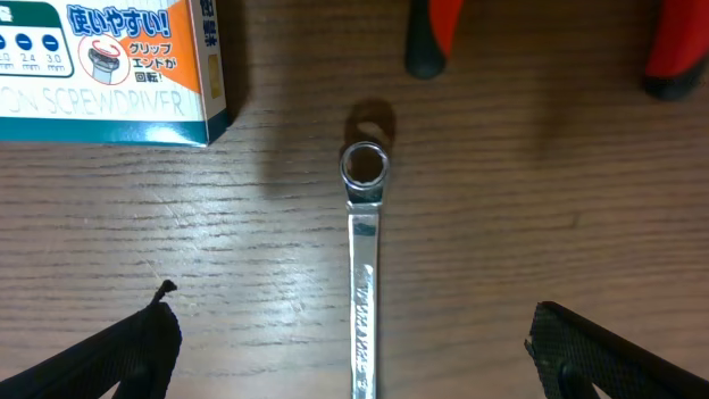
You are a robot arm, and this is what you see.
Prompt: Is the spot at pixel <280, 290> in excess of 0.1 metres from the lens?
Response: Yes.

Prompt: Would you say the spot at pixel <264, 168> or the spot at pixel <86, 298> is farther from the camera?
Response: spot at pixel <86, 298>

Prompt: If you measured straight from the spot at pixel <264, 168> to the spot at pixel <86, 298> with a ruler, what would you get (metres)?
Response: 0.096

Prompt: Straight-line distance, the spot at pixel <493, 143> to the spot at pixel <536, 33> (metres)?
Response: 0.034

